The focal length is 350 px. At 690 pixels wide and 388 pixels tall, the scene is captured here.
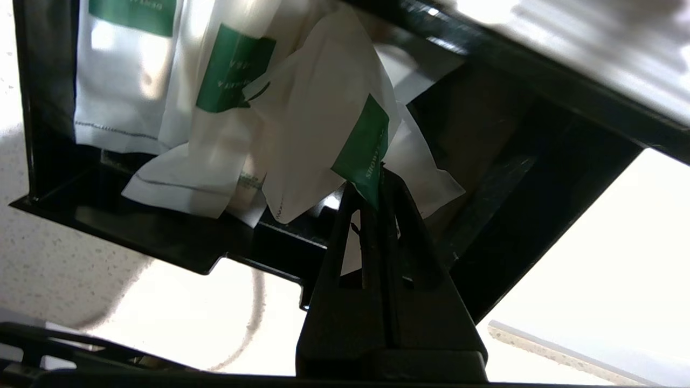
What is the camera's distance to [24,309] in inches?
10.00

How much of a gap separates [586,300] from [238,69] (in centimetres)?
24.8

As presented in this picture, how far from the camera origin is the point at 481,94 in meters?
0.153

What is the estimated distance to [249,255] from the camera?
17.0cm

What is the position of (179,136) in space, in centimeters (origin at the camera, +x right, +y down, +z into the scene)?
(-7.5, -2.6, 15.9)

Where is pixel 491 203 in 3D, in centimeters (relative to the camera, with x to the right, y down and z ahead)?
(7.4, 0.5, 17.6)

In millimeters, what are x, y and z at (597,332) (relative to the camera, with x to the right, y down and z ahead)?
(175, 96, 238)

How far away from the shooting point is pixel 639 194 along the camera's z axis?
192 millimetres

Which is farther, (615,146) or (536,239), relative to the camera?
(536,239)

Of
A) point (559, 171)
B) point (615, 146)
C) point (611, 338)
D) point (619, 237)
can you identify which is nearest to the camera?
point (615, 146)

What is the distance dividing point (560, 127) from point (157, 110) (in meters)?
0.179

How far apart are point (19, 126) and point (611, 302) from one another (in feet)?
1.204

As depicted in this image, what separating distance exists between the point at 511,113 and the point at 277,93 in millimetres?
103

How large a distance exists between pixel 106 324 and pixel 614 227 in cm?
34.6

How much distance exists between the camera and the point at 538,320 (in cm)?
23.2

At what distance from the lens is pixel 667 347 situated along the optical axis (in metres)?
0.245

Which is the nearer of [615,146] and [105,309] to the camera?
[615,146]

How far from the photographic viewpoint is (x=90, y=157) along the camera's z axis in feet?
0.558

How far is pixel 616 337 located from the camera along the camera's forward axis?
241mm

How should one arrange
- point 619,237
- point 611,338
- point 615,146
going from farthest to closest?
point 611,338 → point 619,237 → point 615,146

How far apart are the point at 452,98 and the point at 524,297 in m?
0.145

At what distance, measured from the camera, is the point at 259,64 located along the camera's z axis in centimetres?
13.3
